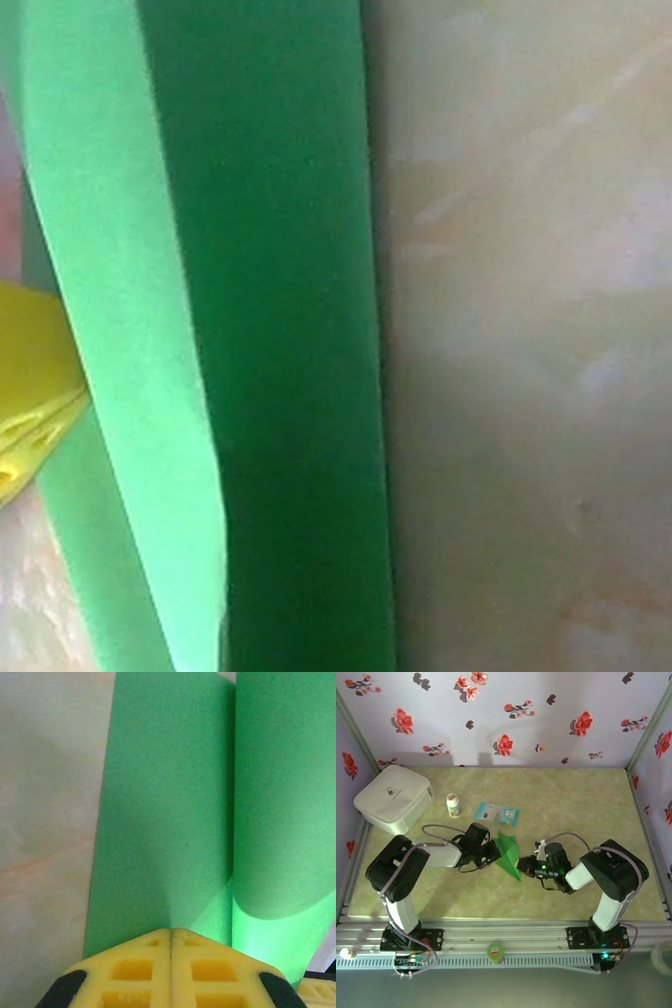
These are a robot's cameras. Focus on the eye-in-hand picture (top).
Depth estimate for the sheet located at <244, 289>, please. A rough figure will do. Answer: Around 9 cm.
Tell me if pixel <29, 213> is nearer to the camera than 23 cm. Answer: yep
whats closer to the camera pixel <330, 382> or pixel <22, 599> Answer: Pixel <330, 382>.
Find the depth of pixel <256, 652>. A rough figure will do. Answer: Looks like 9 cm.
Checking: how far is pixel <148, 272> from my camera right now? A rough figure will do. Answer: Close to 10 cm.
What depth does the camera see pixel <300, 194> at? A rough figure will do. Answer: About 9 cm from the camera.
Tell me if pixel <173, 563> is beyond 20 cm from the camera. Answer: nope
